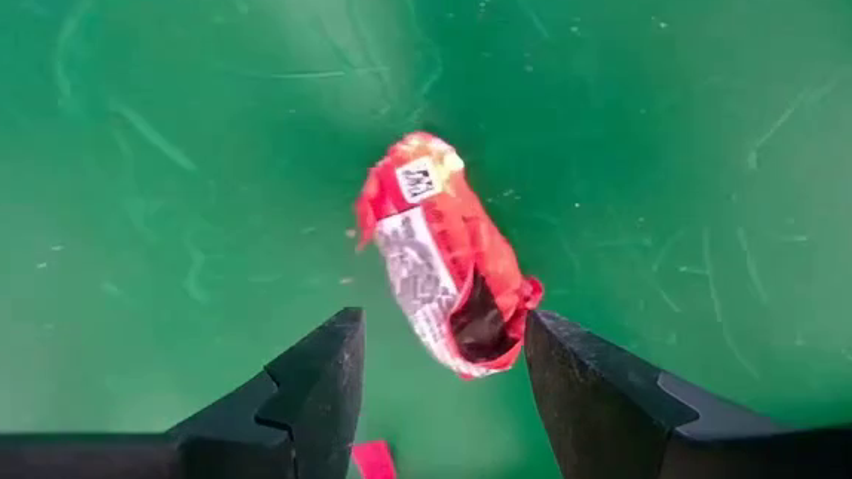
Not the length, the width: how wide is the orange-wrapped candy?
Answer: about 3.0 centimetres
